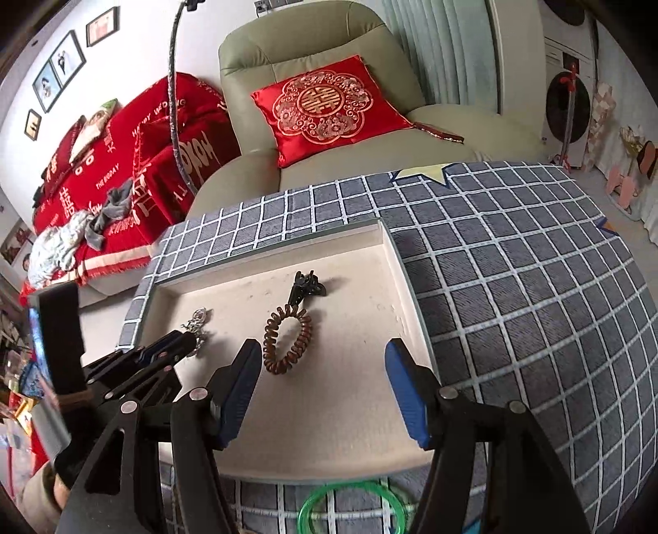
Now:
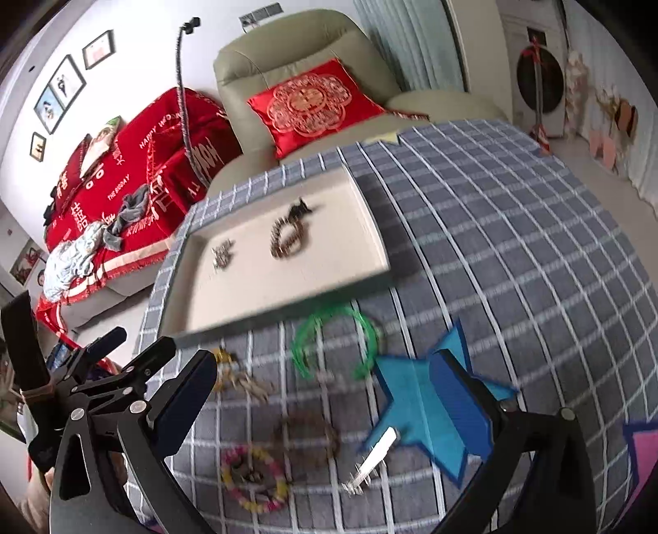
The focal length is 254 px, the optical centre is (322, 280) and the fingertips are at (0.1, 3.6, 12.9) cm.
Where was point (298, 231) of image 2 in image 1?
[305, 335]
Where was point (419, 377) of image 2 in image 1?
out of view
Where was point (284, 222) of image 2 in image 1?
[285, 314]
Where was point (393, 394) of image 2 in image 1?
out of view
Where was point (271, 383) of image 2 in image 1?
out of view
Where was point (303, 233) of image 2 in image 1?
[312, 333]
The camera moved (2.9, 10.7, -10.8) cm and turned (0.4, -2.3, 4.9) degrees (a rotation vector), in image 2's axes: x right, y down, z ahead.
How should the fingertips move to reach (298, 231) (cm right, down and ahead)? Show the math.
In image 1: (305, 335)
Lens distortion: small
Without the rotation = (305, 335) rotated by (-0.4, 2.3, -4.9) degrees = (320, 338)
Shift in y = 338 − 231 = 107 px
Pixels from centre = 338 − 280 = 58 px
Depth = (focal length × move down − pixels from centre × move ahead) ÷ shift = (254 × 10.7 − 58 × (-10.8)) ÷ 107 = (2717.8 − (-626.4)) ÷ 107 = 3344.2 ÷ 107 = 31.3 cm
Right of the camera = (x − centre x) × depth ÷ focal length = (298 − 322) × 31.3 ÷ 254 = -3.0 cm
Down from the camera = (y − centre y) × depth ÷ focal length = (231 − 280) × 31.3 ÷ 254 = -6.0 cm
From the fingertips = (right, down, depth) − fingertips = (-3.0, -6.0, 31.3) − (0.1, 3.6, 12.9) = (-3.1, -9.6, 18.4) cm
Between the fingers? no
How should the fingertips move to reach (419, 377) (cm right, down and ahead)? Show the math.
In image 1: out of view, so can't triangulate
Depth by eye ≈ 18.1 cm
Right of the camera ≈ 7.8 cm
Down from the camera ≈ 7.8 cm
From the fingertips = (right, down, depth) − fingertips = (7.8, 7.8, 18.1) − (0.1, 3.6, 12.9) = (7.7, 4.2, 5.2) cm
Between the fingers? no
